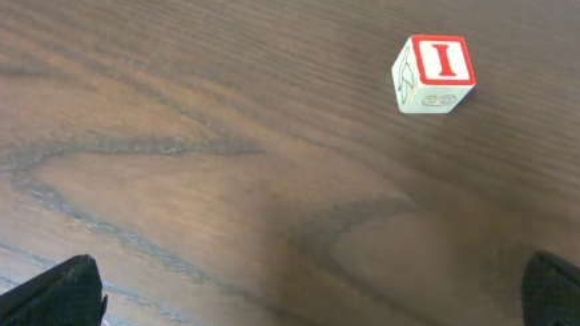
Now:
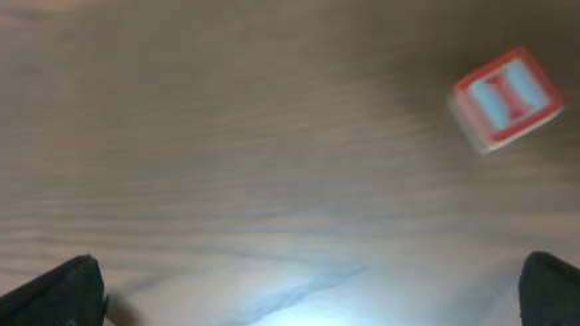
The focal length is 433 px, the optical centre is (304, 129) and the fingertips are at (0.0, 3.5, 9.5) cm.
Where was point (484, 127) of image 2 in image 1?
[419, 70]
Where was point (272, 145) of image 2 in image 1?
[227, 24]
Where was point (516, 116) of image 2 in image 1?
[442, 75]
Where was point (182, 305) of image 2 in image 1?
[39, 106]
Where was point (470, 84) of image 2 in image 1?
[421, 40]
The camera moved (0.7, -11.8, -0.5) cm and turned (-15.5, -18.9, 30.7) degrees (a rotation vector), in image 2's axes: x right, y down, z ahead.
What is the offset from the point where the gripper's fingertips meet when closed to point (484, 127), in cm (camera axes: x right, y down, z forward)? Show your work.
In image 1: (419, 70)
Lens distortion: small
Without the rotation = (419, 70) rotated by (15.5, 18.9, -30.7) degrees = (510, -182)
Disparity in y = -182 - 127 = -309 px
Pixels from centre = -182 - 129 = -311 px
Depth = (focal length * move down - pixels from centre * move ahead) / disparity = (433 * (-11.8) - (-311) * (-0.5)) / (-309) = (-5109.4 - 155.5) / (-309) = -5264.9 / (-309) = 17.0 cm
Right of the camera = (x - centre x) * depth / focal length = (484 - 304) * 17.0 / 433 = 7.1 cm
Down from the camera = (y - centre y) * depth / focal length = (127 - 129) * 17.0 / 433 = -0.1 cm
From the fingertips = (right, down, depth) - fingertips = (7.1, -0.1, 17.0) - (0.0, 3.5, 9.5) = (7.1, -3.6, 7.5) cm
Between the fingers? no
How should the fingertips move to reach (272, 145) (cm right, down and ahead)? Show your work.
In image 1: (227, 24)
Lens distortion: small
Without the rotation = (227, 24) rotated by (15.5, 18.9, -30.7) degrees = (286, -81)
Disparity in y = -81 - 145 = -226 px
Pixels from centre = -81 - 129 = -210 px
Depth = (focal length * move down - pixels from centre * move ahead) / disparity = (433 * (-11.8) - (-210) * (-0.5)) / (-226) = (-5109.4 - 105) / (-226) = -5214.4 / (-226) = 23.1 cm
Right of the camera = (x - centre x) * depth / focal length = (272 - 304) * 23.1 / 433 = -1.7 cm
Down from the camera = (y - centre y) * depth / focal length = (145 - 129) * 23.1 / 433 = 0.9 cm
From the fingertips = (right, down, depth) - fingertips = (-1.7, 0.9, 23.1) - (0.0, 3.5, 9.5) = (-1.7, -2.6, 13.6) cm
Between the fingers? no
